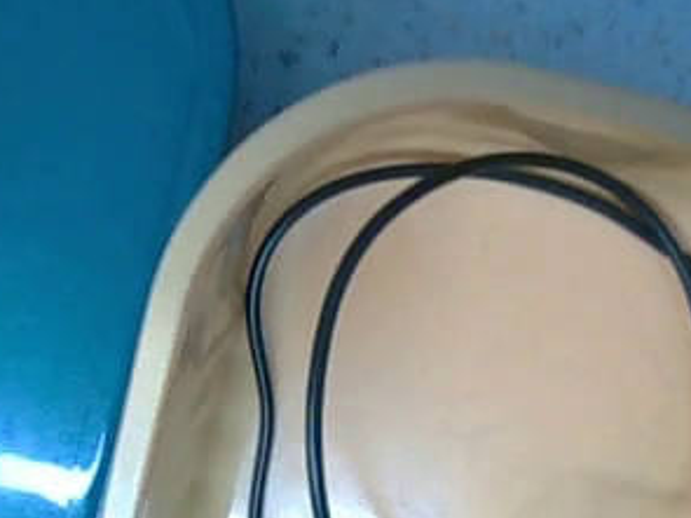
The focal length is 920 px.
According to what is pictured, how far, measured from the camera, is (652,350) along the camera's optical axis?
207 mm

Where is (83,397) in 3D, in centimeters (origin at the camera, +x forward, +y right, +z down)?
(21.4, -6.1, 3.2)

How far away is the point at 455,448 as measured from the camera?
21.1 cm

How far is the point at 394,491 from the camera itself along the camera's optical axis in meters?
0.212

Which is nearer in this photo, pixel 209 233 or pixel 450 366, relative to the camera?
pixel 209 233

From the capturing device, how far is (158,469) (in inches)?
6.16

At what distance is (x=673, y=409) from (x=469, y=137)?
81mm

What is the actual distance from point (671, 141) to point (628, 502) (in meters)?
0.106

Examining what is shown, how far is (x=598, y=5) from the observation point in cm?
20.2

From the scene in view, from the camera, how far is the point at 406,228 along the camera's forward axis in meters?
0.204

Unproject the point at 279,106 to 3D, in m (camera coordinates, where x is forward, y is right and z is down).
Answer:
(0.207, -0.014, -0.033)

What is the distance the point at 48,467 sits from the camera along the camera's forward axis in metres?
0.217

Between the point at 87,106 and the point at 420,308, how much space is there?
85 mm

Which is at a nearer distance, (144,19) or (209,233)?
(209,233)

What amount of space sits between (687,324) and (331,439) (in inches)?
3.39

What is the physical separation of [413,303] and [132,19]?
0.280 feet

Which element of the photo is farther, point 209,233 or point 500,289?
point 500,289

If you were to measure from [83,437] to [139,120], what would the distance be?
0.243ft

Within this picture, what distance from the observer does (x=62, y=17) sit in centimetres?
20.2

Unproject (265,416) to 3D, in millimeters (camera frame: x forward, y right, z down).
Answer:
(209, -18, 36)

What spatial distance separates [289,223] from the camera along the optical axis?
0.665 ft
